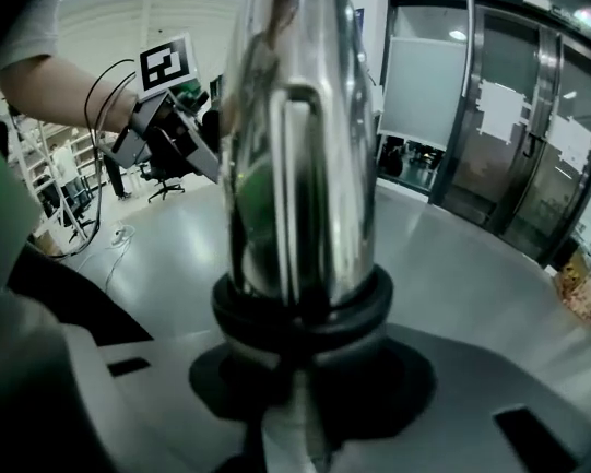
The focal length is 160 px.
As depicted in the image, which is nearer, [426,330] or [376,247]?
[426,330]

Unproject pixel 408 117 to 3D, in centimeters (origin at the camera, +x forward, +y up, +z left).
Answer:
(136.7, 137.6, -125.9)

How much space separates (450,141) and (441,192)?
585 mm

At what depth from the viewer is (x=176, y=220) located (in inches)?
52.56

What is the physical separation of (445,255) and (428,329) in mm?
674

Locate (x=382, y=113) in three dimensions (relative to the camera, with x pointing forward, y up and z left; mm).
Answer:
(1553, 1526, -1041)

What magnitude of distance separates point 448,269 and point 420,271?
0.839 feet

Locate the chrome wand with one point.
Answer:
[300,144]

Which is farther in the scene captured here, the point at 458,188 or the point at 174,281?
the point at 458,188

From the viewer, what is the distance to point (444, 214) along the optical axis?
1.390 m

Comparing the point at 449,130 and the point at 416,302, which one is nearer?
the point at 416,302

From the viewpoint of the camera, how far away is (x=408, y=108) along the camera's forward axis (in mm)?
1315

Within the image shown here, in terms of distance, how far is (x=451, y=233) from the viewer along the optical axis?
3.677ft

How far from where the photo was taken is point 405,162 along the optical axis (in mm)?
1657

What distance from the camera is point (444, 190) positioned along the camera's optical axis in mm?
1395

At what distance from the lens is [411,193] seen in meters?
1.685

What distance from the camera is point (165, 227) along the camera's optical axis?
1.204 m

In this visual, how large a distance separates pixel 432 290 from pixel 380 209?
90.1cm
